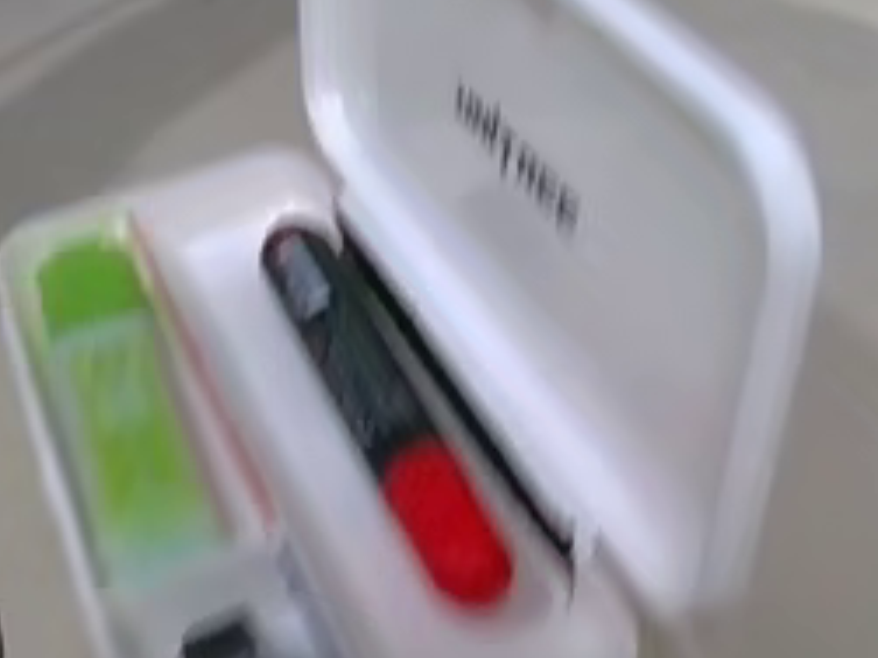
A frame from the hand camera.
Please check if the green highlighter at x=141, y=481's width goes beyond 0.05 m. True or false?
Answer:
False.
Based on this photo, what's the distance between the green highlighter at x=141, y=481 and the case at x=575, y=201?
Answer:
Approximately 10.8 cm.
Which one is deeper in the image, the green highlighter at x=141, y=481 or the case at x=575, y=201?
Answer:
The green highlighter.
